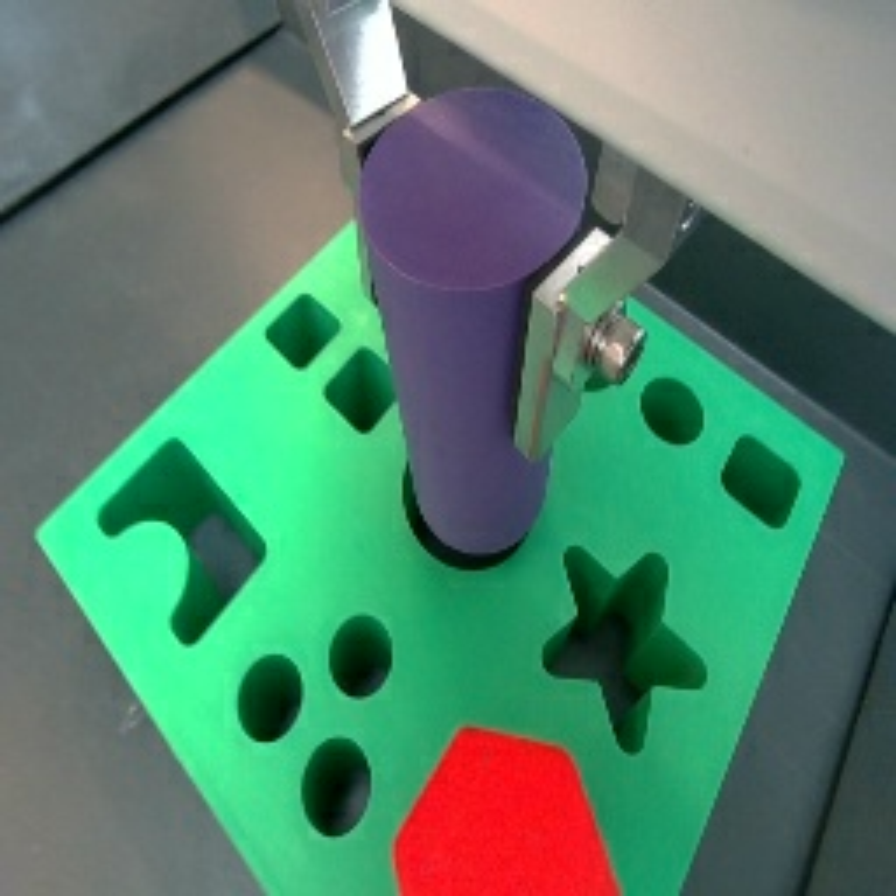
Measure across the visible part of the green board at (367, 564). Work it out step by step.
Actual size ~ 24.8 cm
Endpoints: (105, 465), (747, 709)
Size in pixels = sqrt((747 - 105)**2 + (709 - 465)**2) = 687 px
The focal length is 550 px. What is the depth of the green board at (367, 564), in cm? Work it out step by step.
Depth = focal length * actual size / size in pixels = 550 * 24.8 / 687 = 19.9 cm
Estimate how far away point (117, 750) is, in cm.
22.2
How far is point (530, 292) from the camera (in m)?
0.114
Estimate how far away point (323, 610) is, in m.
0.195
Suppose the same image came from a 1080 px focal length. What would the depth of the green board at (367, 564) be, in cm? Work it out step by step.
Depth = focal length * actual size / size in pixels = 1080 * 24.8 / 687 = 39.0 cm
